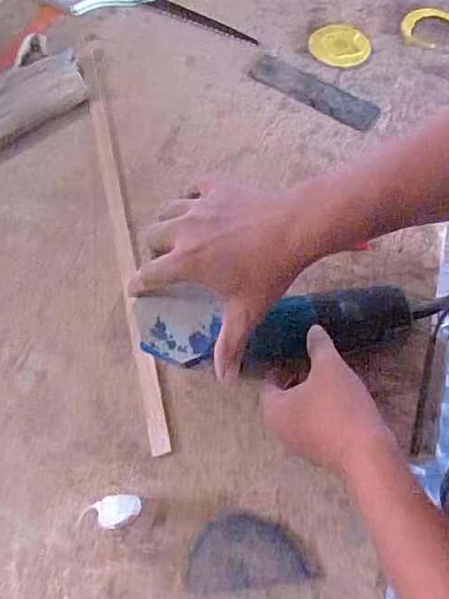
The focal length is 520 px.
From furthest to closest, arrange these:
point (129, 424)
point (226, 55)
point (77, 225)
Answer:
point (226, 55)
point (77, 225)
point (129, 424)

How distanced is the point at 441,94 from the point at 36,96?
56.8 cm

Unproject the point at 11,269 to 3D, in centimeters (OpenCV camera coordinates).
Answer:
(-24.2, -3.9, 61.7)

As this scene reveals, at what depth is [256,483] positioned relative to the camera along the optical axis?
514 millimetres

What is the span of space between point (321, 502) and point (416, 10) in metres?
0.73

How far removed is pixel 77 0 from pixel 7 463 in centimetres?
67.7

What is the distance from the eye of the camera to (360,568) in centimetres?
48.7

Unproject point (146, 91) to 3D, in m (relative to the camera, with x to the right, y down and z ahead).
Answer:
(-0.111, -0.296, 0.706)

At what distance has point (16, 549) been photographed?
50.5 cm

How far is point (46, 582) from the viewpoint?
49.5 cm

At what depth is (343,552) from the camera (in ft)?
1.61

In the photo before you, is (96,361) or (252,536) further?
(96,361)

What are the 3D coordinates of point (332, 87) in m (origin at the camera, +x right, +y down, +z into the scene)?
(0.157, -0.308, 0.703)

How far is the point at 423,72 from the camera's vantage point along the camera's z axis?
0.71 metres

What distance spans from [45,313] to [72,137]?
24.1 cm

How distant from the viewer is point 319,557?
48.7cm

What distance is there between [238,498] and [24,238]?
0.38 m

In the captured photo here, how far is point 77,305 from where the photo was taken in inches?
23.43

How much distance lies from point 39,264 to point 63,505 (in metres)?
0.26

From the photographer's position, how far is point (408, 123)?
67.8 centimetres

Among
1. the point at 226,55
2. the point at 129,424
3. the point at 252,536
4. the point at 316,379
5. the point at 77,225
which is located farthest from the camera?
the point at 226,55

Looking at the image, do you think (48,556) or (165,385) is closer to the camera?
(48,556)

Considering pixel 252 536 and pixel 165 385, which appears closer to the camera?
pixel 252 536
